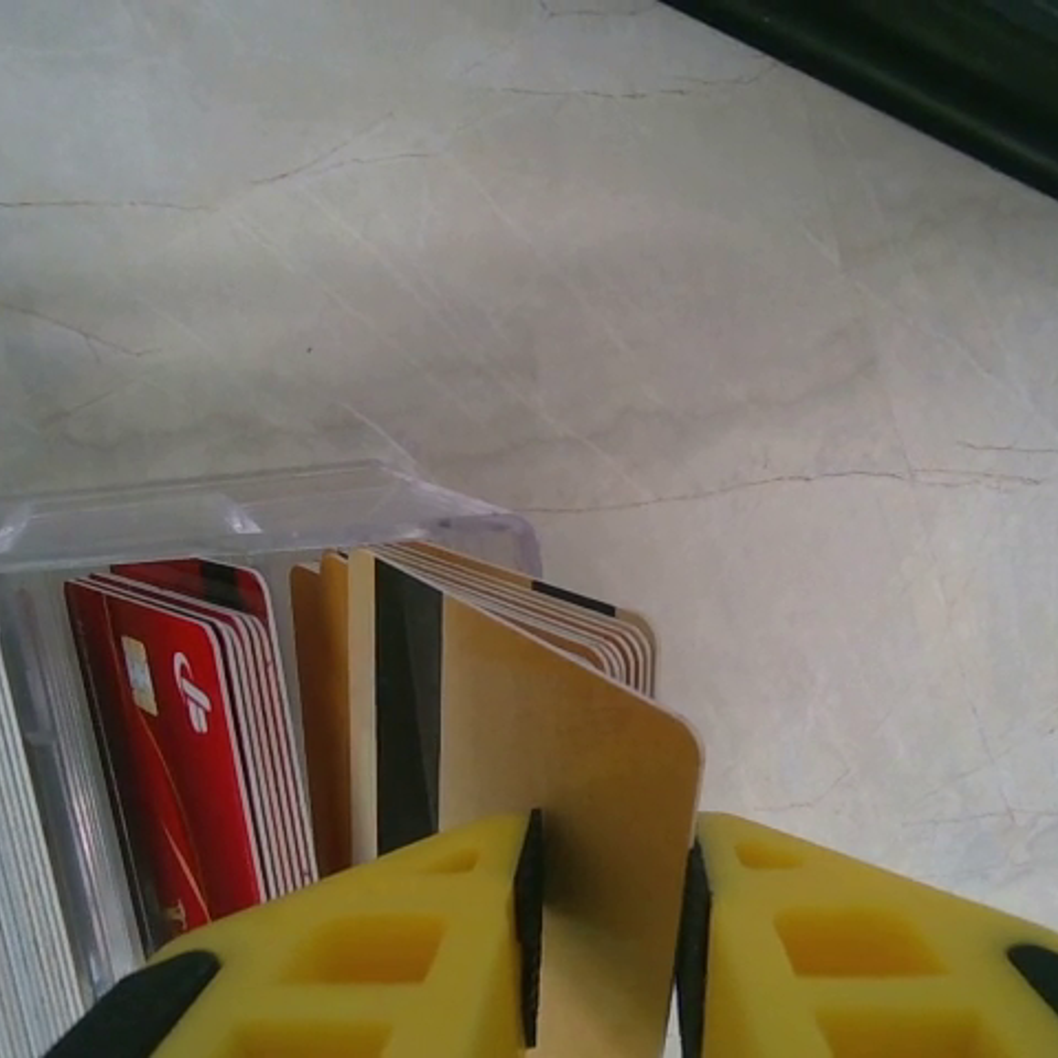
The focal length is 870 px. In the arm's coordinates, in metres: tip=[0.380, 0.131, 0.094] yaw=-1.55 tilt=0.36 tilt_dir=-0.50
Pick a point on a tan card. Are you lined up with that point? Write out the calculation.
Tan card: at (571, 761)
Where the gripper would land: (607, 858)
Offset right in the picture ≈ -0.005 m
Offset up in the picture ≈ 0.013 m
Picture right, in the arm's axes = (cos(yaw), sin(yaw)) = (cos(-1.55), sin(-1.55)) = (0.021, -1.000)
Picture up, in the arm's axes = (-sin(yaw), cos(yaw)) = (1.000, 0.021)
Move = offset right * picture right + offset up * picture up = -0.005 * (0.021, -1.000) + 0.013 * (1.000, 0.021) = (0.013, 0.005) m
Goal = tip + move = (0.380, 0.131) + (0.013, 0.005) = (0.393, 0.136) m
Length of the move = sqrt(0.013^2 + 0.005^2) = 0.014 m
Lined up (within 0.02 m)? 0.014 < 0.02, so yes
